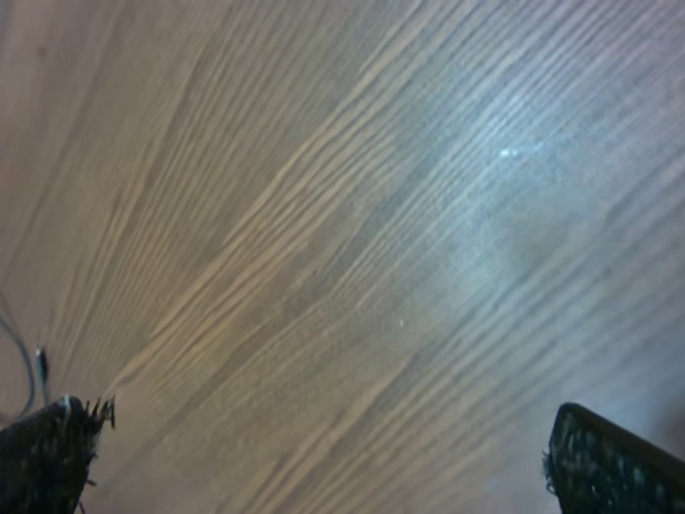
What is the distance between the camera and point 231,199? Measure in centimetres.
37.1 cm
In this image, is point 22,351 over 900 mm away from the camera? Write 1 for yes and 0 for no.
0
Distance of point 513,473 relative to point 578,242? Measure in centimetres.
15.1 cm
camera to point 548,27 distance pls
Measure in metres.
0.251 m
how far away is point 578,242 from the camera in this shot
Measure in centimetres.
25.9 cm
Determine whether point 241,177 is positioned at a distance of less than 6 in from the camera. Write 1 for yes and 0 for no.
0
